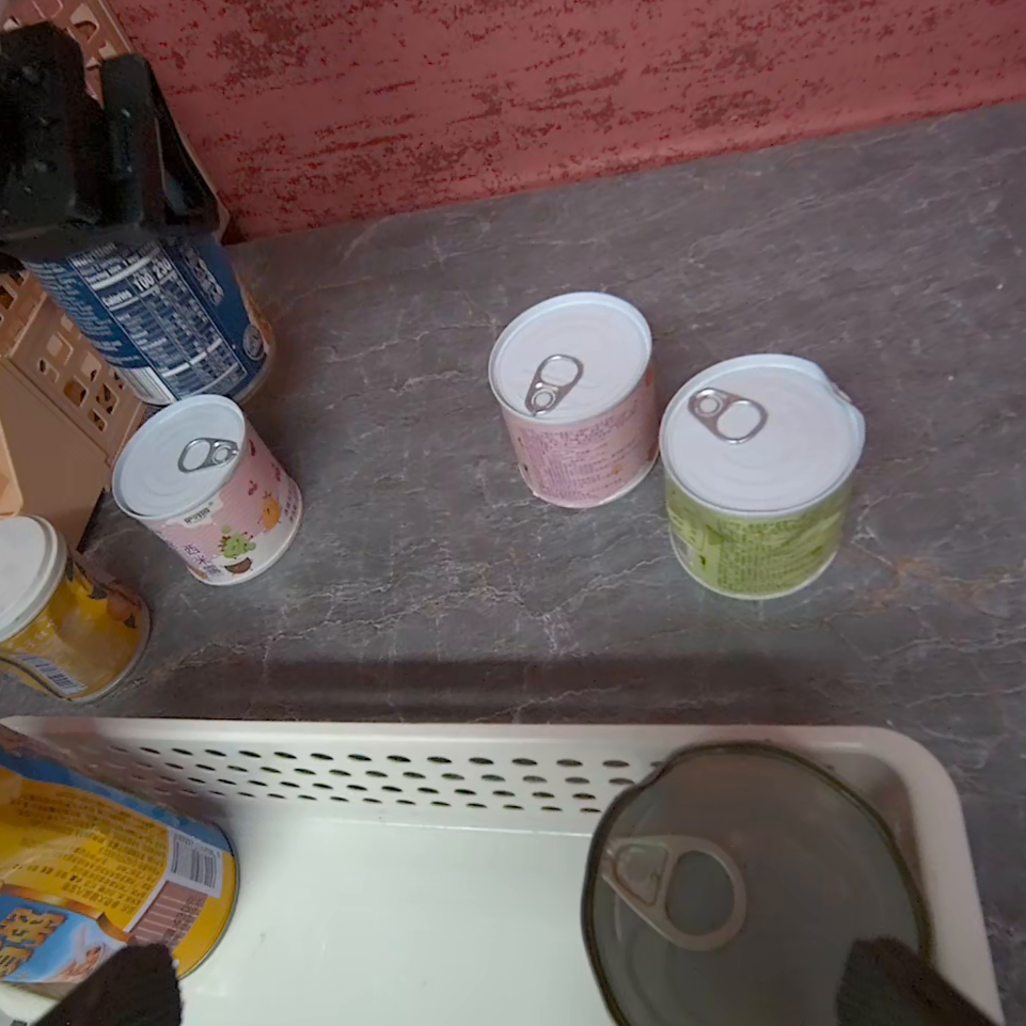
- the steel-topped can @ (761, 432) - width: 0.066 metres
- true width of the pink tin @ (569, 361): 0.068 metres
